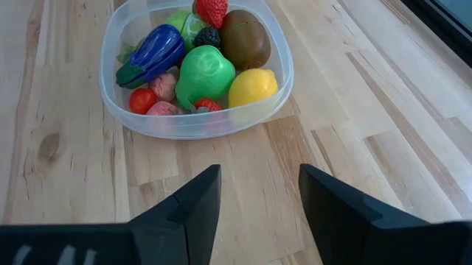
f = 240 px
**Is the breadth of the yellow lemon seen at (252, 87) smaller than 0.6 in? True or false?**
false

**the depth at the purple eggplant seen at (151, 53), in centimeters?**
It's about 20.6 cm away.

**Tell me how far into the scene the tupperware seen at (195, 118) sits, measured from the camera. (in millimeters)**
Close to 199 mm.

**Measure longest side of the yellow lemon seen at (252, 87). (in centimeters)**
My estimate is 4.4 cm.

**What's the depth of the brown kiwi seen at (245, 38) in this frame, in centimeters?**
22.6 cm or so.

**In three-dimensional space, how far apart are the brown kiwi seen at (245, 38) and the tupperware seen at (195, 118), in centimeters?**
approx 9.2 cm

